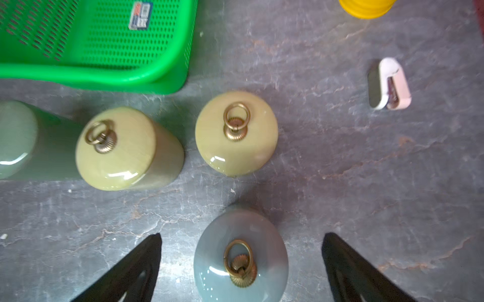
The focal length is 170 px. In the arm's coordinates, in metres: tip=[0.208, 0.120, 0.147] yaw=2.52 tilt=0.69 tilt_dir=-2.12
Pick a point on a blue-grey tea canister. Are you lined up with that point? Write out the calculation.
Blue-grey tea canister: pixel (240, 258)
Spot straight below the gripper: (243, 226)
Error right in the image ≈ -0.001 m
Error up in the image ≈ -0.021 m
Image right, in the arm's axes = (cos(yaw), sin(yaw)) = (cos(2.52), sin(2.52)) = (-0.813, 0.582)
Image up, in the arm's axes = (-sin(yaw), cos(yaw)) = (-0.582, -0.813)
Move = error right * image right + error up * image up = -0.001 * (-0.813, 0.582) + (-0.021) * (-0.582, -0.813) = (0.013, 0.016) m
Target = tip + move = (0.208, 0.120) + (0.013, 0.016) = (0.221, 0.136) m
Distance to move = sqrt(0.013^2 + 0.016^2) = 0.021 m
Lined up (within 0.02 m)? 0.021 >= 0.02, so no
